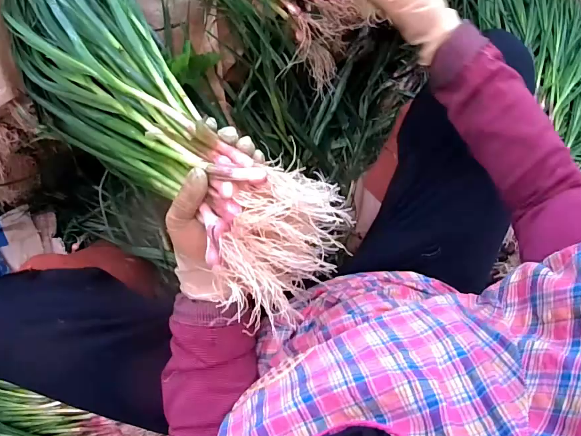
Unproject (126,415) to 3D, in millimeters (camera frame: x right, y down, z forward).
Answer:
(-159, 216, 374)

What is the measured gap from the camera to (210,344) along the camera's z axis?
0.381m

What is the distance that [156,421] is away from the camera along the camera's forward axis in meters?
0.395

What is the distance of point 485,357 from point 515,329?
0.119 feet

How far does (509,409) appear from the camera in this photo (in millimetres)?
206

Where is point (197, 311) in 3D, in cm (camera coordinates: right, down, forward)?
(-8.7, 9.2, 38.3)

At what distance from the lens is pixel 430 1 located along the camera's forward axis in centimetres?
33.5

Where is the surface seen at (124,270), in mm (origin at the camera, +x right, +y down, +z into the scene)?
(-233, 80, 549)

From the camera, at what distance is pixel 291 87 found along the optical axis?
577mm

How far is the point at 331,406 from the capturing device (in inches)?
10.65

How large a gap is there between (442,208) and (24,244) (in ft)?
2.087

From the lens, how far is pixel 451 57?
34.4 cm

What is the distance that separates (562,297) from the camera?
0.238 meters

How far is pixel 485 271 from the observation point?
478mm

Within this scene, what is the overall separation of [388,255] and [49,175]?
0.524m
